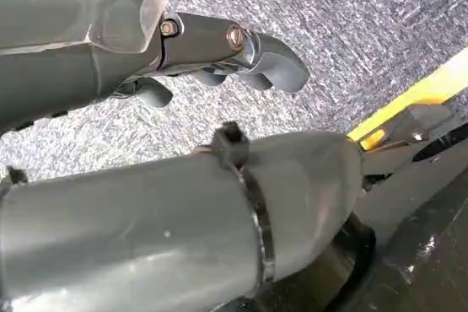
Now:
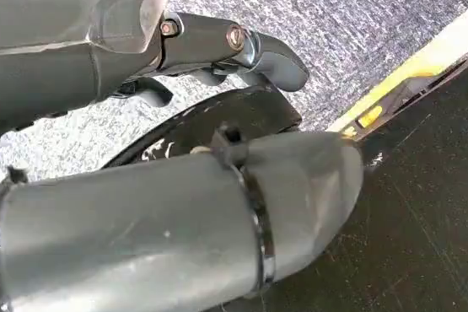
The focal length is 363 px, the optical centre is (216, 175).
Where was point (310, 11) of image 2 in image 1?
[318, 30]
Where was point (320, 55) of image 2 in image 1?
[325, 74]
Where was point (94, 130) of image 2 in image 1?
[90, 132]
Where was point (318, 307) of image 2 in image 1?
out of view
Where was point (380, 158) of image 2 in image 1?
[432, 243]
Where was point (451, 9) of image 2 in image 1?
[458, 40]
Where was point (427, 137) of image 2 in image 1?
out of view
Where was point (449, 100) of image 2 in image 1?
out of view
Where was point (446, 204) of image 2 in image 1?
out of view
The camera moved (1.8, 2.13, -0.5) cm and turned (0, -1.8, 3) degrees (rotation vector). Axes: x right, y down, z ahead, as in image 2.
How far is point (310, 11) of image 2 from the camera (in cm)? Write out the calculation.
In image 1: (318, 30)
Lens distortion: small
Corrected for the turn = (318, 30) rotated by (0, 1.8, -3) degrees = (323, 23)
Shift in x = 323 - 310 = 13 px
Pixels from centre = 323 - 216 = 107 px
Depth = (focal length * move right - pixels from centre * move ahead) / shift = (363 * 1.8 - 107 * (-0.5)) / 13 = (653.4 - (-53.5)) / 13 = 706.9 / 13 = 54.4 cm
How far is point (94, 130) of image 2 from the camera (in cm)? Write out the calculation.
In image 1: (90, 132)
Lens distortion: small
Corrected for the turn = (90, 132) rotated by (0, 1.8, -3) degrees = (101, 139)
Shift in y = 139 - 130 = 9 px, too small to triangulate
Depth ~ 87.4 cm
